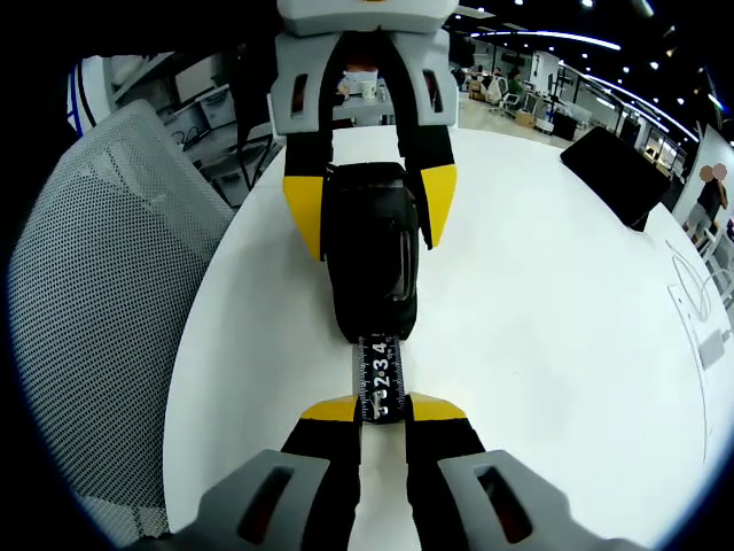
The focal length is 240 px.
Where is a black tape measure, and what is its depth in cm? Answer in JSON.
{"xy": [379, 350], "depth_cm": 13.1}
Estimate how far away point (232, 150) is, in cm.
122.1
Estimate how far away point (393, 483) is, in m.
0.093
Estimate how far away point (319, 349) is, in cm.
14.3
